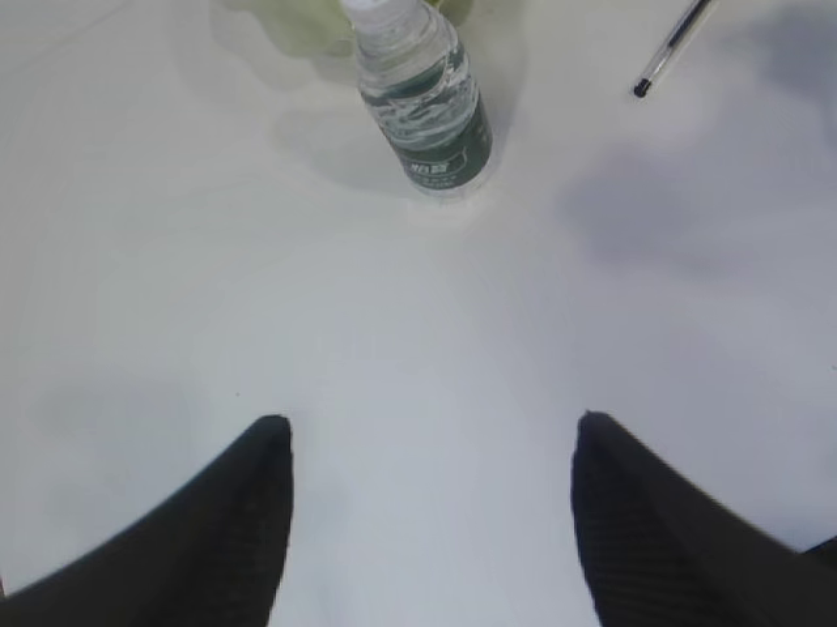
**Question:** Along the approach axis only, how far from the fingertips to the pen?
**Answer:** Still 35.3 cm.

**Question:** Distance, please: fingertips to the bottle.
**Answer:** 22.8 cm.

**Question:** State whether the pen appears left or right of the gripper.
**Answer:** It's right for the pen.

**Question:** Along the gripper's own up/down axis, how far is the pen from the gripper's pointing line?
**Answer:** Roughly 8.7 cm up.

